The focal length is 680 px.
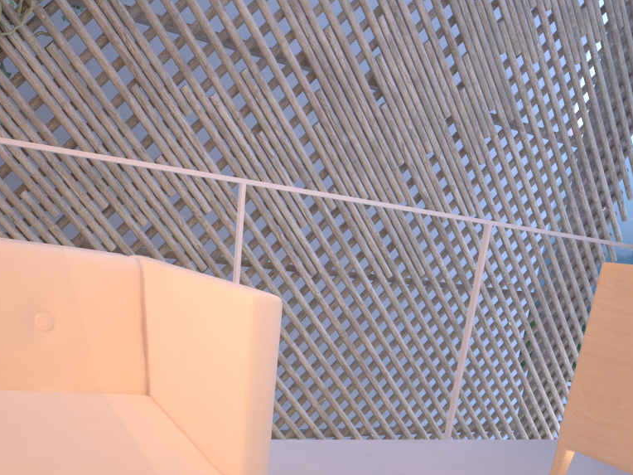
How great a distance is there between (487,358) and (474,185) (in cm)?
87

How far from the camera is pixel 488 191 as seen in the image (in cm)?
377

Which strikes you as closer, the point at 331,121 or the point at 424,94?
the point at 331,121

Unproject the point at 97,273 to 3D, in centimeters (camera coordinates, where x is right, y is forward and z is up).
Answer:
(-25, 83, -4)

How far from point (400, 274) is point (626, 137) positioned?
160cm

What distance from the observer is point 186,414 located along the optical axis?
0.66 metres

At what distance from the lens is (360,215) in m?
3.41

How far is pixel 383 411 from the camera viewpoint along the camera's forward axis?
11.8ft

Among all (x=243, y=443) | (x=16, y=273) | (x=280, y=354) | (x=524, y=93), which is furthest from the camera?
(x=524, y=93)

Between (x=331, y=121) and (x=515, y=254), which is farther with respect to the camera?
(x=515, y=254)

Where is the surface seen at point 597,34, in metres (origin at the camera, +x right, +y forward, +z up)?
(1.38, 4.04, 0.90)

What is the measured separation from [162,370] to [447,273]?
3.03m

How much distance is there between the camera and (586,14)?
3.99m

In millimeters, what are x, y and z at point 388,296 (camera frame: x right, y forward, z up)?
(352, 3509, -266)

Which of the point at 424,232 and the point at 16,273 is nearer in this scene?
the point at 16,273

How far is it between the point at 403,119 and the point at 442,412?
4.65 feet

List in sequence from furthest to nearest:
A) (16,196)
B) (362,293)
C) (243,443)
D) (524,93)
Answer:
(524,93) > (362,293) > (16,196) > (243,443)

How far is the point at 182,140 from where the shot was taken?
9.73 feet

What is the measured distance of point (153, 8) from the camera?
4.23m

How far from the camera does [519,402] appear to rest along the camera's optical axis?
13.3ft

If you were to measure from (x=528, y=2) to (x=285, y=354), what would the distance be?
6.27ft

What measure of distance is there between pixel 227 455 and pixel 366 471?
2.59 ft

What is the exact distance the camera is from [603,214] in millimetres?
4223
